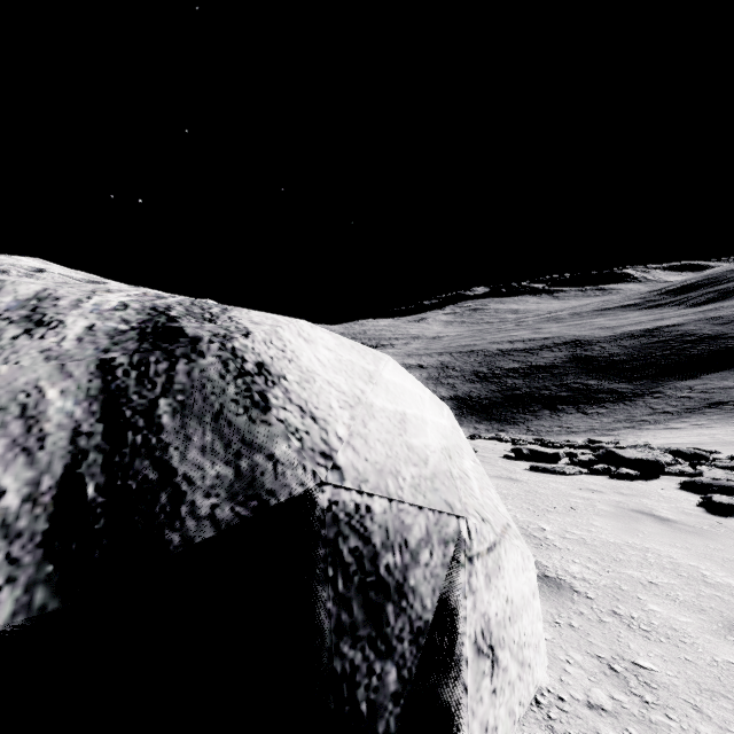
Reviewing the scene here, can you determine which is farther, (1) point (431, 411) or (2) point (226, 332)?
(1) point (431, 411)

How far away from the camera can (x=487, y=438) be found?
22.6 m

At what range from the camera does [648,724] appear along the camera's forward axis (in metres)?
1.74

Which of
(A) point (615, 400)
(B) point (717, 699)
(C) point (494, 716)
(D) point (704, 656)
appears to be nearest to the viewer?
(C) point (494, 716)

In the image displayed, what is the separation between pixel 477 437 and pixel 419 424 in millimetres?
23517

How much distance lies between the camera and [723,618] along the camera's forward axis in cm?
259

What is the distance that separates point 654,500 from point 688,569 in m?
3.09

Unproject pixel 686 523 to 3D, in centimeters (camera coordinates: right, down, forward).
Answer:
(417, 204, 479)

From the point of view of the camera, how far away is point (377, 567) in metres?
1.57

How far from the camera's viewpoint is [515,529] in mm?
2260

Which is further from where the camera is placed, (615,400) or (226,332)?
(615,400)

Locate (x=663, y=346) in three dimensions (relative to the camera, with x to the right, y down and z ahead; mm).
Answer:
(59425, -4023, 73562)

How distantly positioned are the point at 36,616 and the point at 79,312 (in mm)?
1438

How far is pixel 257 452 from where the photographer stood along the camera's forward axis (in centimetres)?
162

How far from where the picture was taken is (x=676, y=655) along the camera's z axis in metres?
2.21

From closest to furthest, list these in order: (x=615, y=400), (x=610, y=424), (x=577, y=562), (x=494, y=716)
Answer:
1. (x=494, y=716)
2. (x=577, y=562)
3. (x=610, y=424)
4. (x=615, y=400)

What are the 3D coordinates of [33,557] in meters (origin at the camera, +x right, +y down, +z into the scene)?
(-1.10, 0.63, 1.22)

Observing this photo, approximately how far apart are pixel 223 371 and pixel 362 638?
133 cm

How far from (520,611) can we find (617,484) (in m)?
6.54

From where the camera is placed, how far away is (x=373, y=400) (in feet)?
7.30

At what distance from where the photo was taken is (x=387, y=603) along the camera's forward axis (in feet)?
5.04

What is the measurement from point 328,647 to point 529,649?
3.91 feet

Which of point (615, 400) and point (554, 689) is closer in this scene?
point (554, 689)
